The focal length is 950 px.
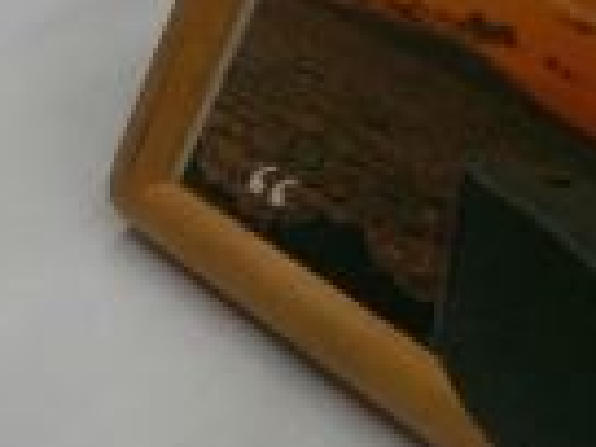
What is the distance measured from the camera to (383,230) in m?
0.190

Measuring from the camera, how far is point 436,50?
0.606 ft

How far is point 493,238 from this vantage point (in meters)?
0.102

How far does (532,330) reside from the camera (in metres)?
0.096

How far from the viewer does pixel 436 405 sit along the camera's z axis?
0.181 m

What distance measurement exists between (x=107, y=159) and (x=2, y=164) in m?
0.027

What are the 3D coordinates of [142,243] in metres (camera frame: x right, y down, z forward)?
(-0.037, 0.005, 0.222)

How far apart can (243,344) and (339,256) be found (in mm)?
30

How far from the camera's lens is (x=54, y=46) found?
0.278 meters

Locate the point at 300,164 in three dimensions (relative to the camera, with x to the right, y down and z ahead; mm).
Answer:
(0, -12, 196)

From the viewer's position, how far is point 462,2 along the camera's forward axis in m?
0.182

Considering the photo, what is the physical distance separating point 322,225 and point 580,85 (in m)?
0.053

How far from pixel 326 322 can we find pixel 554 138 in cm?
5.3

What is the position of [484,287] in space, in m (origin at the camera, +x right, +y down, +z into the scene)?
(0.019, 0.007, 0.103)

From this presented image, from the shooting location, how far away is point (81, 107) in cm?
25.8

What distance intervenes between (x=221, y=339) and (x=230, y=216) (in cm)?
2.7

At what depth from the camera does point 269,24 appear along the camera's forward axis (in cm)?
19.6

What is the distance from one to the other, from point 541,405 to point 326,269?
0.337ft
